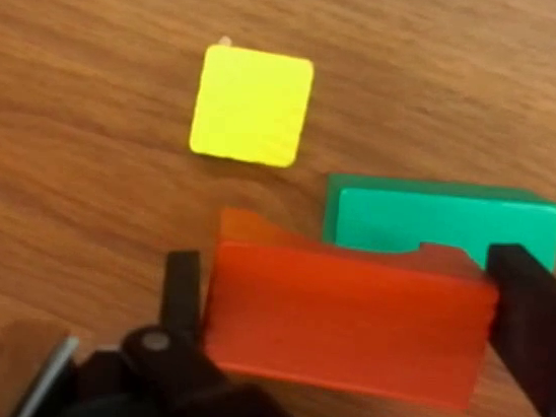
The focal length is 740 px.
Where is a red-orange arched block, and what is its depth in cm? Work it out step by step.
Position in the image: (327, 316)
Endpoints: (336, 388), (360, 252)
Span in pixels = sqrt((360 - 336)**2 + (388 - 252)**2) = 138 px
True span ~ 3.0 cm
Depth = focal length * true span / span in pixels = 740 * 3.0 / 138 = 16.1 cm
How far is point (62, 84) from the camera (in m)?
0.23
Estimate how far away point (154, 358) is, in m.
0.12
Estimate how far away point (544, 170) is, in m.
0.23
